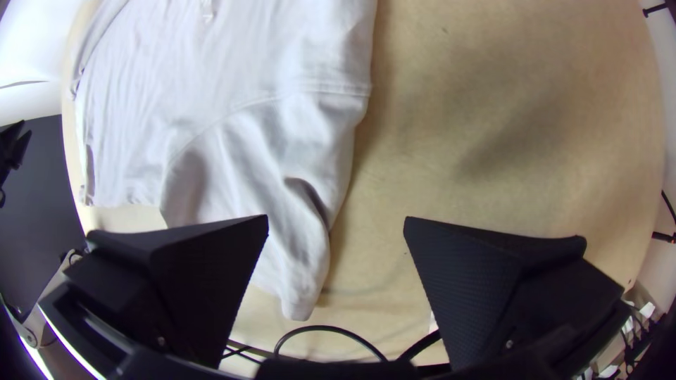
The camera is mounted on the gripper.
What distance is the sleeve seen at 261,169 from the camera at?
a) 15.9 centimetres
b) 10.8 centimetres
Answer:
a
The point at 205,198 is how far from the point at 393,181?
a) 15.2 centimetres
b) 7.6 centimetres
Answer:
a
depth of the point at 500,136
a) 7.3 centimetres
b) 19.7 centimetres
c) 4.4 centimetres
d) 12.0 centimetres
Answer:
d
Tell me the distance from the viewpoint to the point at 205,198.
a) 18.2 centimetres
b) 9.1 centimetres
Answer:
a
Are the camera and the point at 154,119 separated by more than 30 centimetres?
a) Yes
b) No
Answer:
b
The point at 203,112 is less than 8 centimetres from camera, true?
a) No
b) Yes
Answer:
a
